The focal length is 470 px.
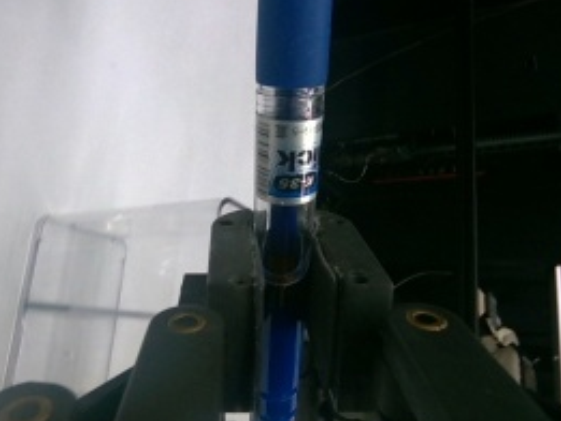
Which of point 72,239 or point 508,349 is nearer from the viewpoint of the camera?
point 72,239

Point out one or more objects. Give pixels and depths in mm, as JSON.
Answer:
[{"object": "blue pen", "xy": [289, 127], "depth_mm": 85}]

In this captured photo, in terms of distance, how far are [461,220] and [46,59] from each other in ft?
3.607

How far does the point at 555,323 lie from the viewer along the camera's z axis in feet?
5.345

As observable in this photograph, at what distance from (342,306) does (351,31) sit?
151.2 centimetres

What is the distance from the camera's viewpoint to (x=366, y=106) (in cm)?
148.3

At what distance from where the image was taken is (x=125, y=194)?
0.835 feet

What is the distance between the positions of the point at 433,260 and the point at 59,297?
1574mm

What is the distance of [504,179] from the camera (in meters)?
2.122

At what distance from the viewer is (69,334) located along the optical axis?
0.214m

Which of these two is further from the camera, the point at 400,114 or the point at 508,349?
the point at 400,114

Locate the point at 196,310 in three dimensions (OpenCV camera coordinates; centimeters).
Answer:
(-1.3, 1.6, 7.3)

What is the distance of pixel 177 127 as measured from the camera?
0.302 metres

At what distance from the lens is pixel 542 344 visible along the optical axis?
1.634 m

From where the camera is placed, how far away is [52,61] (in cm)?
21.7

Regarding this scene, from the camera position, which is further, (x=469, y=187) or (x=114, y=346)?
(x=469, y=187)

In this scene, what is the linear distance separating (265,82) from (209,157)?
0.255 metres

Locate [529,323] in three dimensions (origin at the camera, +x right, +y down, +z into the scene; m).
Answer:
(0.843, 0.386, 1.662)
